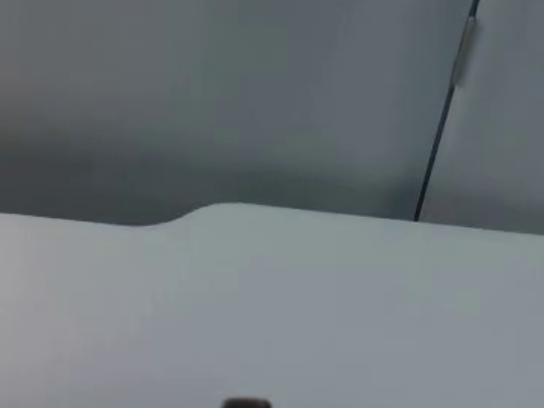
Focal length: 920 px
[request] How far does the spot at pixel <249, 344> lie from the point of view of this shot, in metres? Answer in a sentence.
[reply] The camera is separated from the spot at pixel <249, 344> by 0.502 metres.
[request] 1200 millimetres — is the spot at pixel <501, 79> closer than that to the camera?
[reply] Yes
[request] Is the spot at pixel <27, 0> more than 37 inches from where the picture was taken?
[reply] No
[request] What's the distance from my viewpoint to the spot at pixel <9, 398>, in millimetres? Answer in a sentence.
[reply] The distance from the camera to the spot at pixel <9, 398> is 465 millimetres.
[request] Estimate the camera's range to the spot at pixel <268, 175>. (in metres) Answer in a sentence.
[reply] From the viewpoint of this photo, the spot at pixel <268, 175> is 0.613 metres away.
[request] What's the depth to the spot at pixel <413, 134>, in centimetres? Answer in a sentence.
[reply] Seen from the camera, the spot at pixel <413, 134> lies at a depth of 58.1 centimetres.
